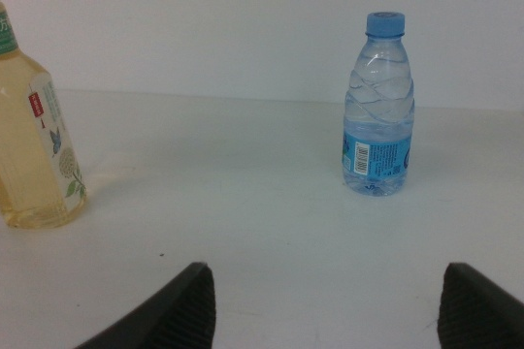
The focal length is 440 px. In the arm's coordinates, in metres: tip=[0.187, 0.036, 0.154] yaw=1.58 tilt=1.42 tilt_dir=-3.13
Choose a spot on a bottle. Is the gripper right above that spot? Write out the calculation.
Bottle: at (378, 117)
Spot straight below the gripper: below the image
Error right in the image ≈ 0.055 m
Error up in the image ≈ 0.271 m
Image right, in the arm's axes = (cos(yaw), sin(yaw)) = (cos(1.58), sin(1.58)) = (-0.009, 1.000)
Image up, in the arm's axes = (-sin(yaw), cos(yaw)) = (-1.000, -0.009)
Move = error right × image right + error up × image up = 0.055 × (-0.009, 1.000) + 0.271 × (-1.000, -0.009) = (-0.271, 0.053) m
Target = tip + move = (0.187, 0.036) + (-0.271, 0.053) = (-0.084, 0.089) m
Distance to move = √((-0.271)² + 0.053²) = 0.276 m
Lined up (within 0.02 m)? 0.276 ≥ 0.02, so no
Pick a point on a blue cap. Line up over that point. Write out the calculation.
Blue cap: at (385, 22)
Spot straight below the gripper: below the image
Error right in the image ≈ 0.056 m
Error up in the image ≈ 0.275 m
Image right, in the arm's axes = (cos(yaw), sin(yaw)) = (cos(1.58), sin(1.58)) = (-0.009, 1.000)
Image up, in the arm's axes = (-sin(yaw), cos(yaw)) = (-1.000, -0.009)
Move = error right × image right + error up × image up = 0.056 × (-0.009, 1.000) + 0.275 × (-1.000, -0.009) = (-0.276, 0.054) m
Target = tip + move = (0.187, 0.036) + (-0.276, 0.054) = (-0.089, 0.090) m
Distance to move = √((-0.276)² + 0.054²) = 0.281 m
Lined up before moving (within 0.02 m)? 0.281 ≥ 0.02, so no
